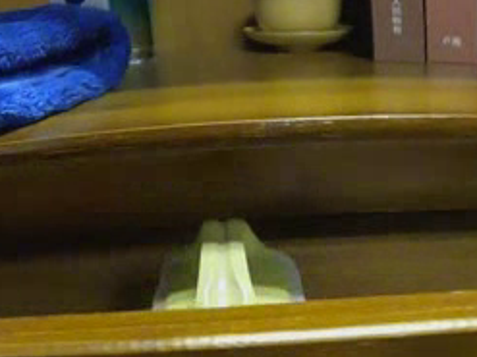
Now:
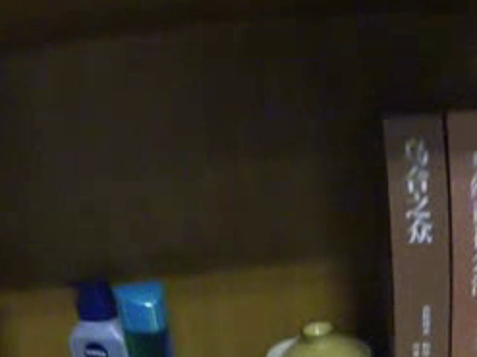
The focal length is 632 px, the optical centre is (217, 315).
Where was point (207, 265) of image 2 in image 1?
out of view
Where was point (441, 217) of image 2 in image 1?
out of view
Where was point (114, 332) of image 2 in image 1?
out of view
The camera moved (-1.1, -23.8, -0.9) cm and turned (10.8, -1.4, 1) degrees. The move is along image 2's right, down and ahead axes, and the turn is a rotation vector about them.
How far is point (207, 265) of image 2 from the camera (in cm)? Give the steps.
Match in image 1: out of view, so can't triangulate
Estimated depth ~ 53.3 cm
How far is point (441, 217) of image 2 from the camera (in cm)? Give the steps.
Match in image 1: out of view, so can't triangulate
Estimated depth ~ 34.9 cm
